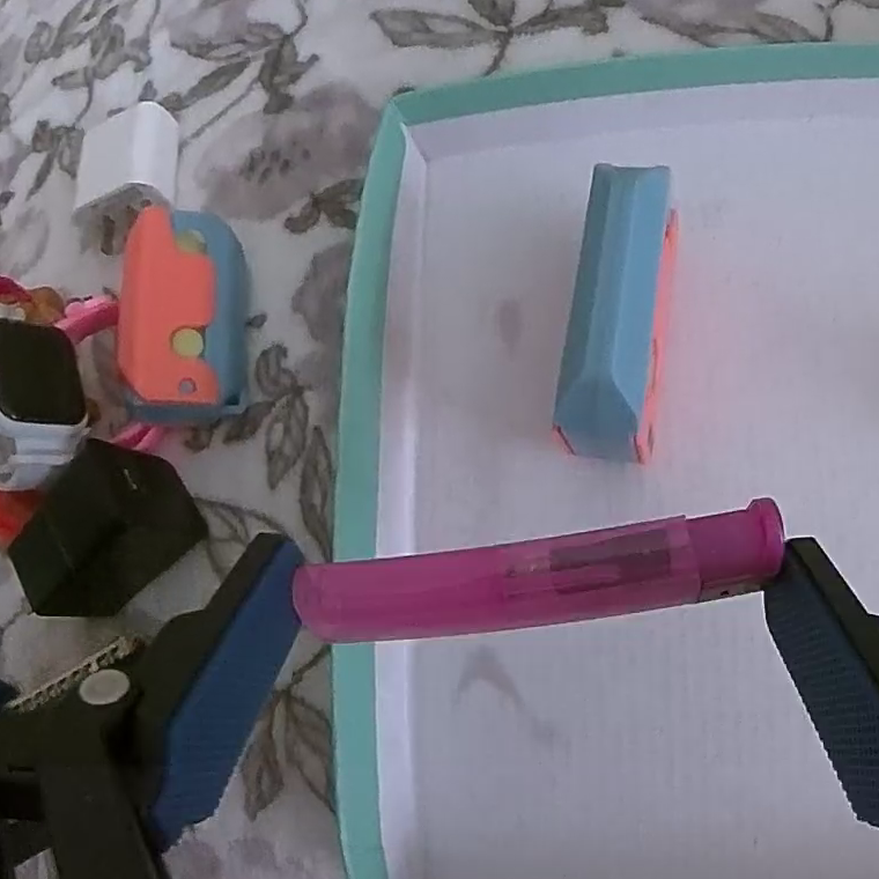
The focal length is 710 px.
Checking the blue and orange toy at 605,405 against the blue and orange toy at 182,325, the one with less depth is the blue and orange toy at 605,405.
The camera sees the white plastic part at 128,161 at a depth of 22.8 centimeters.
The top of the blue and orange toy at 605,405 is 4.3 centimeters above the table.
